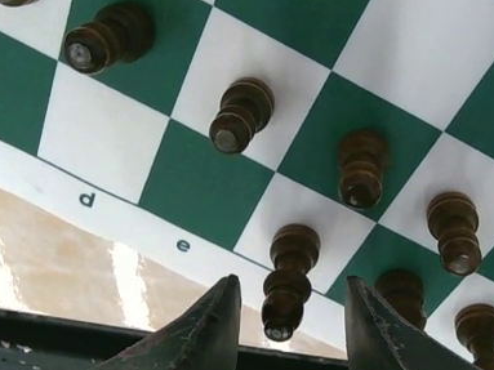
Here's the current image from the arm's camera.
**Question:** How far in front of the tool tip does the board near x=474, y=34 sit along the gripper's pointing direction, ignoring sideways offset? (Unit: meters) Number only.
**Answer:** 0.042

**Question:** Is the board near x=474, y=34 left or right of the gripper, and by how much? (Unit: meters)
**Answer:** right 0.048

